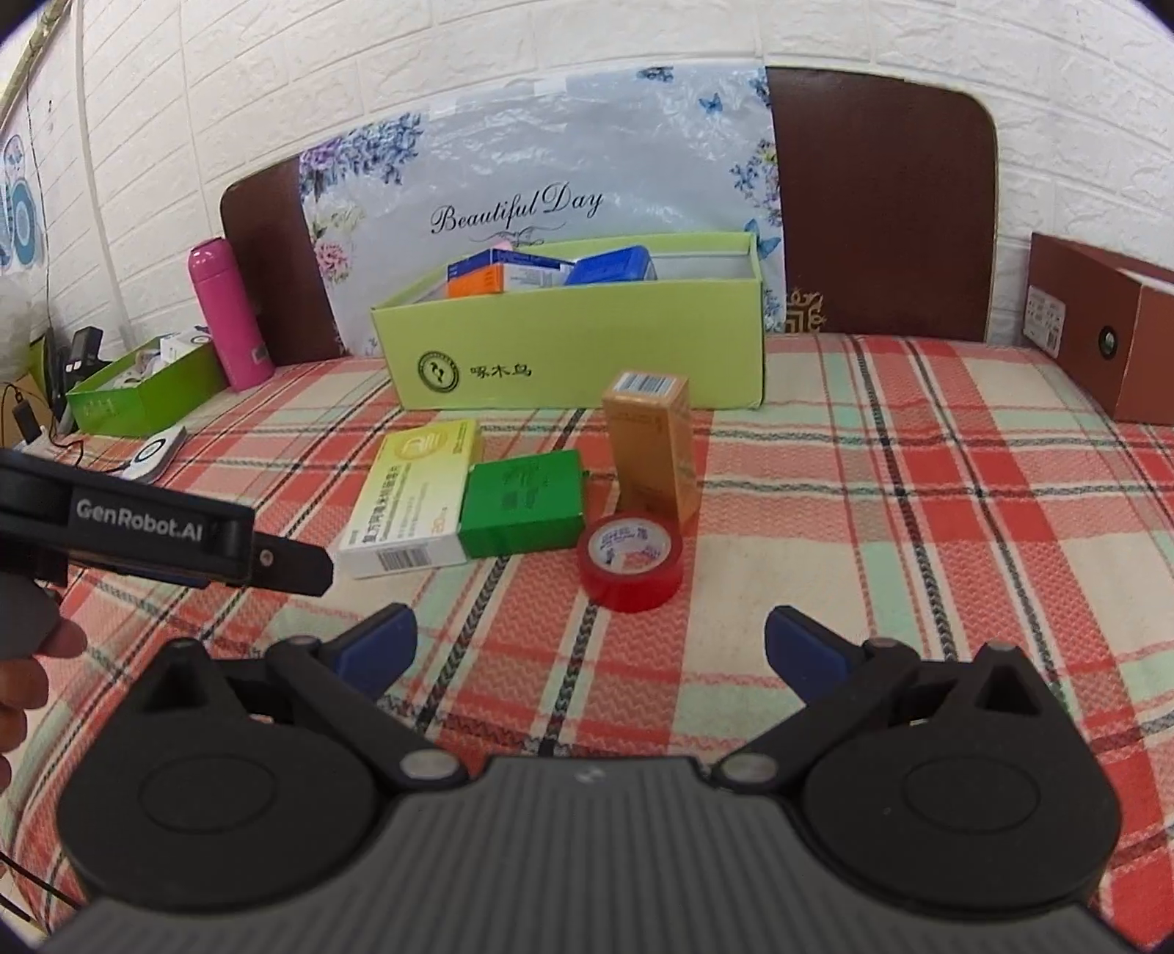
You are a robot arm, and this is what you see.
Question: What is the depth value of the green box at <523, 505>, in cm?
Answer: 26.2 cm.

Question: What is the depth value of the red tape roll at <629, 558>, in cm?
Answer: 22.6 cm.

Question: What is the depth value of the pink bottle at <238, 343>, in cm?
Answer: 54.7 cm.

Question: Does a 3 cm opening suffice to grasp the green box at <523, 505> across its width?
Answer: No.

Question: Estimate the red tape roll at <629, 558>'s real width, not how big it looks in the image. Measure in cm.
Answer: 4.4 cm

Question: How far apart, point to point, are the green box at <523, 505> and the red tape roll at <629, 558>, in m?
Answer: About 0.063 m.

